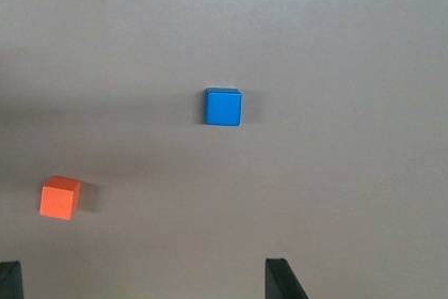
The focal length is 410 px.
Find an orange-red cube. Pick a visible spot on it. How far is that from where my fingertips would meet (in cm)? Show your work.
Where the fingertips would meet: pixel (143, 266), depth: about 16.4 cm
Orange-red cube: pixel (58, 199), depth: about 64.8 cm
Forward = object depth - fingertip depth = 64.8 - 16.4 = 48.4 cm
Right of the fingertips: about -16.7 cm
Down from the fingertips: about 7.1 cm
Total distance = sqrt(forward^2 + right^2 + down^2) = sqrt(48.4^2 + (-16.7)^2 + 7.1^2) = 51.7 cm
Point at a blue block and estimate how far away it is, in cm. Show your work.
Location: (224, 103)
Edges: (224, 89), (224, 125)
Apparent size = 125 - 89 = 36 px
Real size: about 5.3 cm
Distance = focal length * real size / apparent size = 410 * 5.3 / 36 = 60.4 cm
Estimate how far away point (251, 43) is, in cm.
63.3
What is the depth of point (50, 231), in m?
0.711
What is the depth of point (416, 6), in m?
0.611
